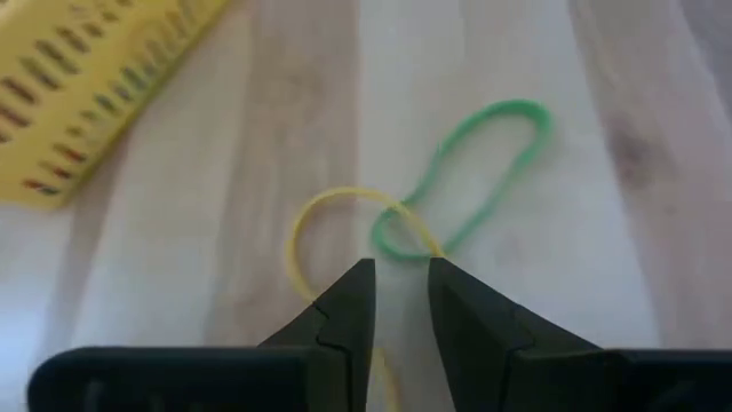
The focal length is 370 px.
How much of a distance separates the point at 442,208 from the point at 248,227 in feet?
0.21

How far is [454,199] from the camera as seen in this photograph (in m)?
0.12

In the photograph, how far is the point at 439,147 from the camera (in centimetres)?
13.2

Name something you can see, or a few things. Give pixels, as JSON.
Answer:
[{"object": "yellow band", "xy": [384, 375]}, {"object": "green band", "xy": [516, 108]}]

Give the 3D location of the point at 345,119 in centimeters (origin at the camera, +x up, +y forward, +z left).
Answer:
(3.3, 13.9, 0.8)

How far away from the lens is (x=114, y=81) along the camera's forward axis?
0.13 meters

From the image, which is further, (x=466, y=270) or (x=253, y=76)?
(x=253, y=76)

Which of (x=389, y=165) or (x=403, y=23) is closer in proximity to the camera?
(x=389, y=165)

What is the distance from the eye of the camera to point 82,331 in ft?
0.38

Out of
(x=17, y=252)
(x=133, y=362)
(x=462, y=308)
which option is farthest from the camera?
(x=17, y=252)

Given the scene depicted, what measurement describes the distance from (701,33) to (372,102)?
0.423ft

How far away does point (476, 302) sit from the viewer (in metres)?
0.08

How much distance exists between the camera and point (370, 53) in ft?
0.49

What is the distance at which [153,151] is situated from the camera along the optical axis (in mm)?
140

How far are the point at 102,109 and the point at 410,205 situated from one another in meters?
0.11

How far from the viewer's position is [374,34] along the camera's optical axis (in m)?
0.15

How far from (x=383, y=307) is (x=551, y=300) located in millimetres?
50

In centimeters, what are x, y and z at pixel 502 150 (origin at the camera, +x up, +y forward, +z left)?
(2.0, 13.0, -4.7)
